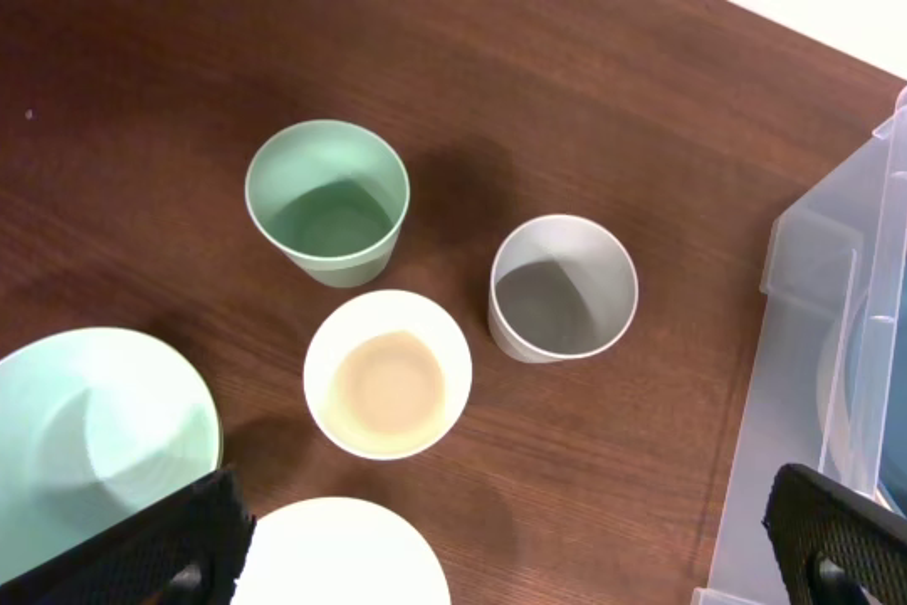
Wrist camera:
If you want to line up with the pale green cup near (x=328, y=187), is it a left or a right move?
left
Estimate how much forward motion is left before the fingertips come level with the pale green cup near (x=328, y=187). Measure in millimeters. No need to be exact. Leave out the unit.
252
